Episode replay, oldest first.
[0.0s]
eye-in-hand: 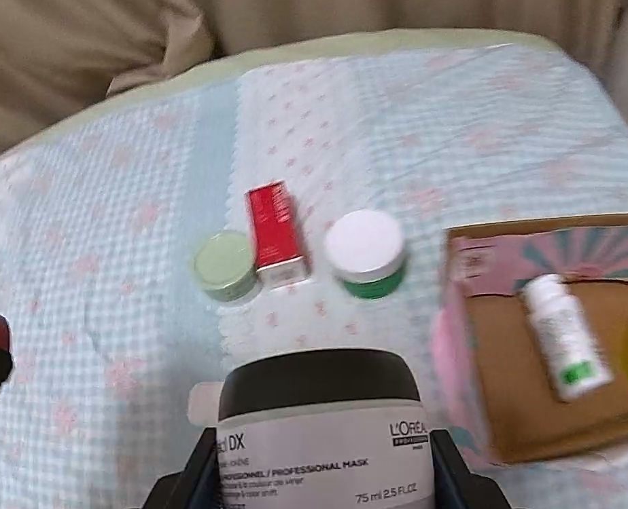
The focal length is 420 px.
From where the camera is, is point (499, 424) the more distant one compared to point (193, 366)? no
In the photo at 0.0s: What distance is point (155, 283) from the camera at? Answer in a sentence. Point (155, 283) is at a depth of 449mm.
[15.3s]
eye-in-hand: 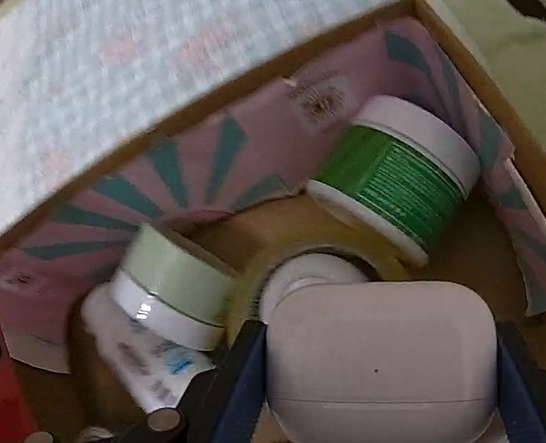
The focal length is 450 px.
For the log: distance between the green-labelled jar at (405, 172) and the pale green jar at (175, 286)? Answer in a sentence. The pale green jar at (175, 286) lies at a distance from the green-labelled jar at (405, 172) of about 121mm.
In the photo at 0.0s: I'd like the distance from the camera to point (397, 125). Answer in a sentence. Looking through the camera, point (397, 125) is about 521mm away.
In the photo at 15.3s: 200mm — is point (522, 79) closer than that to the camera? no
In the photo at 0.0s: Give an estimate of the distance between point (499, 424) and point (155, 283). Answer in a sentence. The direct distance between point (499, 424) and point (155, 283) works out to 380mm.
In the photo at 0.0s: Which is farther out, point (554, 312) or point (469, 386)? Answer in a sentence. Between point (469, 386) and point (554, 312), the one that lies farther from the camera is point (554, 312).
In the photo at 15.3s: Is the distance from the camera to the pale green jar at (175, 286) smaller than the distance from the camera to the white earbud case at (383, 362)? no
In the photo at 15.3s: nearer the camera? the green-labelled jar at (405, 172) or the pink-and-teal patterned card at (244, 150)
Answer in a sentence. Of the green-labelled jar at (405, 172) and the pink-and-teal patterned card at (244, 150), the shallower in depth is the green-labelled jar.
